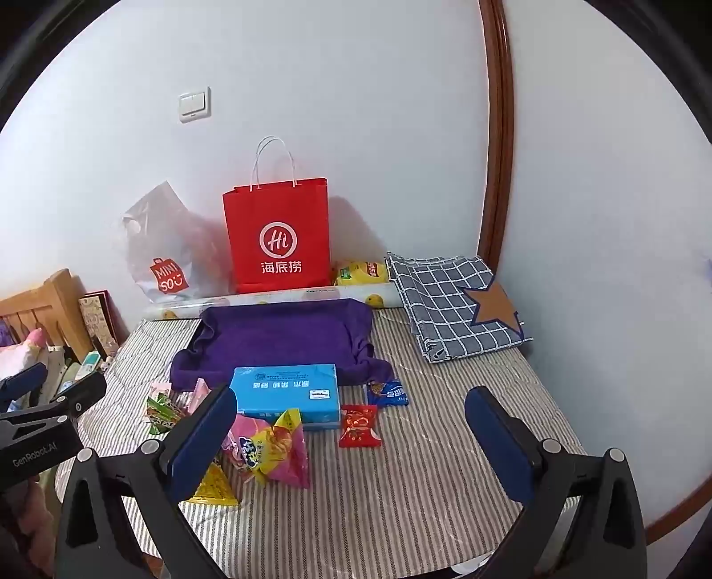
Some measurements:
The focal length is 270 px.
<question>Work out how far point (262, 113) is from point (515, 201). (Unit: cm)</question>
<answer>The distance of point (262, 113) from point (515, 201) is about 68.9 centimeters.</answer>
<question>Say how far point (115, 347) is from point (164, 116). (Unit: cm)</question>
<answer>The 3D distance between point (115, 347) and point (164, 116) comes to 72.7 centimeters.</answer>
<question>How far apart are point (151, 144) and point (539, 426) in real space, point to point? (Unit: cm)</question>
<answer>In the real scene, point (151, 144) and point (539, 426) are separated by 106.6 centimeters, point to point.</answer>
<question>So how far away from us is point (151, 144) in this picture? (Unit: cm)</question>
<answer>The z-distance from the camera to point (151, 144) is 49.2 centimeters.</answer>
<question>Need depth of point (515, 201) from the camera. (Unit: cm)</question>
<answer>The camera's distance to point (515, 201) comes out to 60.4 centimeters.</answer>
<question>Check whether the distance from the camera to point (539, 426) exceeds 50 centimeters.</question>
<answer>No</answer>
<question>Out of point (141, 316) and point (262, 113), which one is the farther away?</question>
<answer>Of point (141, 316) and point (262, 113), the more distant from the viewpoint is point (141, 316).</answer>
<question>Say the depth of point (115, 347). (Unit: cm)</question>
<answer>The camera is separated from point (115, 347) by 65.9 centimeters.</answer>
